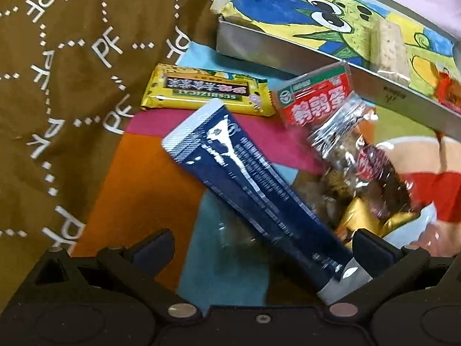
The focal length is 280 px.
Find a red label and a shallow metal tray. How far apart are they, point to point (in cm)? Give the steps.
Red label: pixel (319, 99), depth ≈ 19.6 cm
Shallow metal tray: pixel (285, 52), depth ≈ 22.0 cm
Offset in the image plane ≈ 5.2 cm
Depth offset = 22.0 - 19.6 = 2.4 cm
Total distance = sqrt(offset in the image plane^2 + depth offset^2) = sqrt(5.2^2 + 2.4^2) = 5.7 cm
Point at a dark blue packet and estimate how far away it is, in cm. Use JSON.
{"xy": [257, 190], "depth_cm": 16.3}
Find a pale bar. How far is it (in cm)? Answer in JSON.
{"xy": [389, 48], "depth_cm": 25.8}
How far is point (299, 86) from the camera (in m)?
0.187
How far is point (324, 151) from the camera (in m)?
0.196
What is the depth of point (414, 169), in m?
0.231
